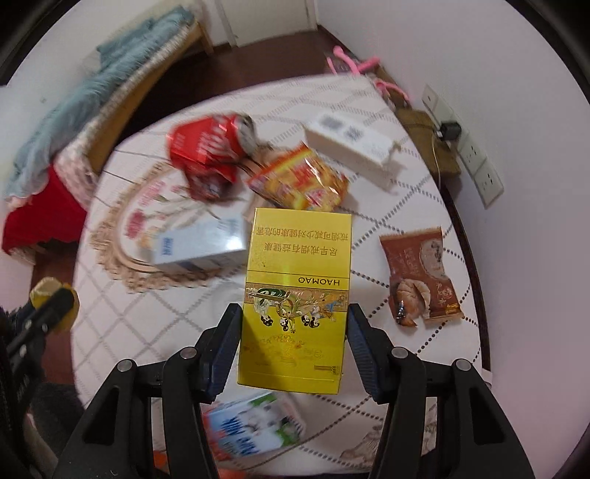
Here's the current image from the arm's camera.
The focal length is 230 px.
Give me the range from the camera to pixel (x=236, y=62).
1.339m.
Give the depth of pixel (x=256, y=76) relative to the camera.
1.163m, roughly.
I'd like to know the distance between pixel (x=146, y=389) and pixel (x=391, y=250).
Roughly 0.200m in a straight line.
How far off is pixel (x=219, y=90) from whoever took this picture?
Somewhere near 1.158m.
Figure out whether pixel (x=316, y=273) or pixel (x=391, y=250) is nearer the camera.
Pixel (x=316, y=273) is closer to the camera.
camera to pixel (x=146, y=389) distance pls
Roughly 0.057m.
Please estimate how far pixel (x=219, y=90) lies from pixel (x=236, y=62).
About 0.518m, straight-line.
